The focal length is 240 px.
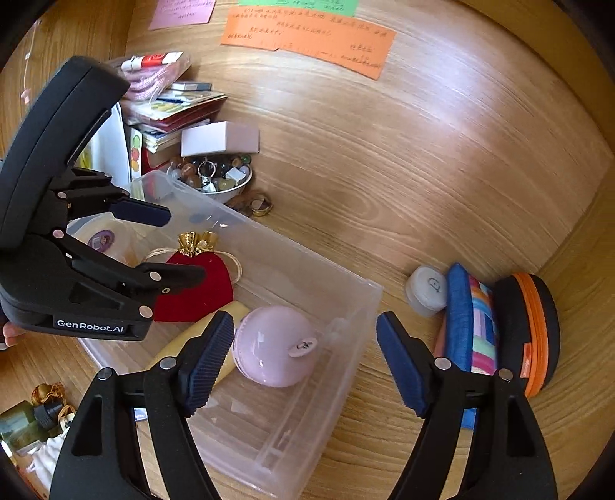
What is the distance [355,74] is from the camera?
193 millimetres

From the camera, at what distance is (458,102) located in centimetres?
16.7

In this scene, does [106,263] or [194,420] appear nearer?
[106,263]

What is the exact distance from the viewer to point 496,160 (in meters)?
0.182

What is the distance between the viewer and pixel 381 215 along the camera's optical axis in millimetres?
286

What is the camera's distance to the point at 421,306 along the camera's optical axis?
0.268 m

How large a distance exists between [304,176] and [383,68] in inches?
6.63

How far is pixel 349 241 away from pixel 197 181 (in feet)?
0.705

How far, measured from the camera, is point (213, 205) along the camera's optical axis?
0.199 m

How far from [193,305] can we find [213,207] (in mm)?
90

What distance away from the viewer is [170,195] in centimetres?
22.8

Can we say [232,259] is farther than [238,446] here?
Yes

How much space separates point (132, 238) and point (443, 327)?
34.3 cm

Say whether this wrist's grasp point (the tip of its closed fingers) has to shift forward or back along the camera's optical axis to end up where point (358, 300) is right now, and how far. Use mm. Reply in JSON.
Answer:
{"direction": "forward", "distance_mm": 65}

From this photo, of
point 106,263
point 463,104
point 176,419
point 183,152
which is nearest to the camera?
point 176,419

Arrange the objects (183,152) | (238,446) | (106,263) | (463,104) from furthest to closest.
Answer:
(183,152), (463,104), (238,446), (106,263)

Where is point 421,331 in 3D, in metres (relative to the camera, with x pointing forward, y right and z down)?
(0.259, 0.146, 0.094)

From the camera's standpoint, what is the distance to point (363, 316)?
0.166m

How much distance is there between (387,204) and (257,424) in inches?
10.69

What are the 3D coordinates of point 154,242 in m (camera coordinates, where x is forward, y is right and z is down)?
(0.241, -0.177, -0.016)

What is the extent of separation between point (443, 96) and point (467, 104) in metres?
0.028

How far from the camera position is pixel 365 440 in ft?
0.525

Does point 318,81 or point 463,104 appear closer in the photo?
point 463,104

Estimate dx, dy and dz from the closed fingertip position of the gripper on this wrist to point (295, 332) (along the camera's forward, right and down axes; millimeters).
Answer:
(29, -7, 16)

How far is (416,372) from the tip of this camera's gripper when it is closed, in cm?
7.2

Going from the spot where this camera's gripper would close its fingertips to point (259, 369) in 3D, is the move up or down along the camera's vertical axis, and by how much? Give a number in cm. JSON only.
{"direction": "down", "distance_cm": 4.0}

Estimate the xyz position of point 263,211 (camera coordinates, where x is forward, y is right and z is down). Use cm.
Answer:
(32.0, -5.6, -6.1)
